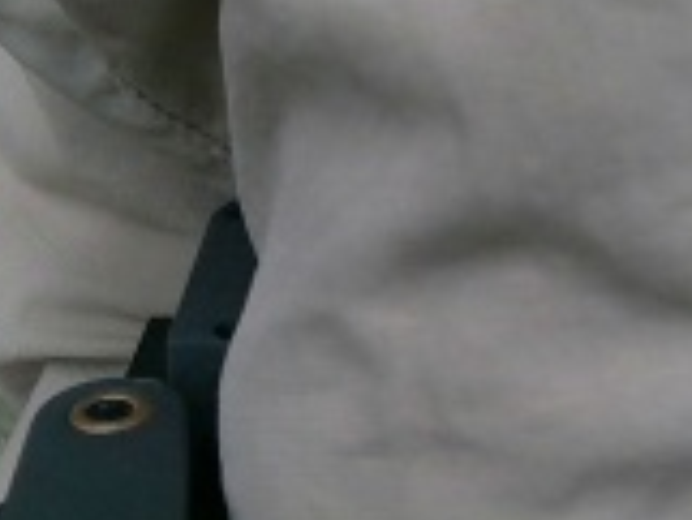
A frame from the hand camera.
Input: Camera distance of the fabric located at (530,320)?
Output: It's 6.1 centimeters away.
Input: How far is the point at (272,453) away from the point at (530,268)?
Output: Somewhere around 2.2 centimeters.
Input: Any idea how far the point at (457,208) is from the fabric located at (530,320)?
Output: approx 0.9 centimeters
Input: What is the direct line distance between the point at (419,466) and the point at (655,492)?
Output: Somewhere around 1.6 centimeters.
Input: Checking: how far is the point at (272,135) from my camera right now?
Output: The depth is 7.0 centimeters.
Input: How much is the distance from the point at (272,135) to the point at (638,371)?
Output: ~3.1 centimeters
